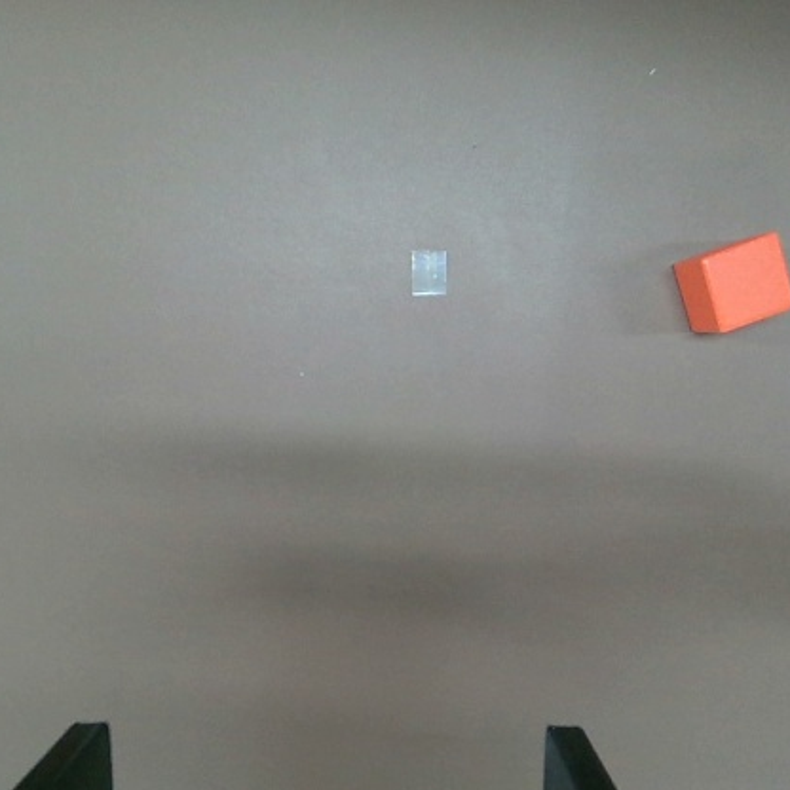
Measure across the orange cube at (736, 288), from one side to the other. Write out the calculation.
Physical size ≈ 5.0 cm
Opposite edges: (725, 247), (747, 324)
Apparent size = √((747 − 725)² + (324 − 247)²) = 80 px
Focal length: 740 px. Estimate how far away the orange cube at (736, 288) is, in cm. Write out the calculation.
Depth = focal length × physical size / apparent size = 740 × 5.0 / 80 = 46.2 cm
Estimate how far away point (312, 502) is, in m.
0.537
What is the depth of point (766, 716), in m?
0.563
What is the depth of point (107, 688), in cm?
57.2
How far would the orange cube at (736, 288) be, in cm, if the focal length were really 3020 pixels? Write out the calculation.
Depth = focal length × physical size / apparent size = 3020 × 5.0 / 80 = 188.8 cm
